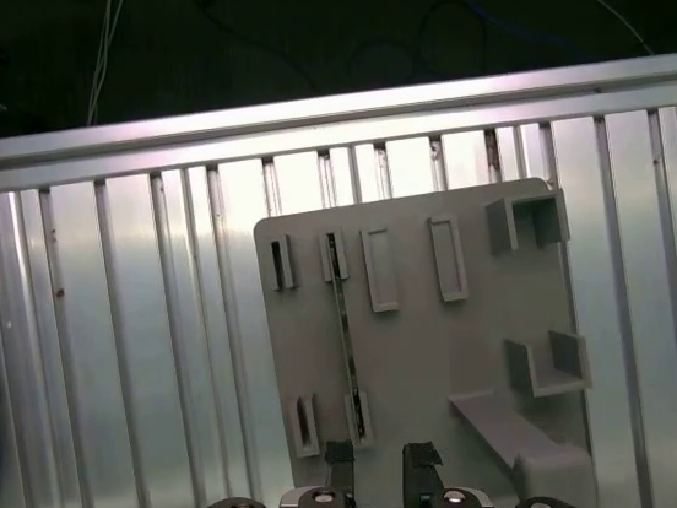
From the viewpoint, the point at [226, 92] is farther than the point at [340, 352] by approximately 33 in.
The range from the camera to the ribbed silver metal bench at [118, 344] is 14 in.
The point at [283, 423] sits 13 in from the camera.
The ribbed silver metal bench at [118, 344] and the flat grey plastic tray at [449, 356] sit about 9 in from each other.
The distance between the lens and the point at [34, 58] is 47 in.
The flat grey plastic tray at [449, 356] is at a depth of 13 in.
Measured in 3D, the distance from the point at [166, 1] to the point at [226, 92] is 10 in.
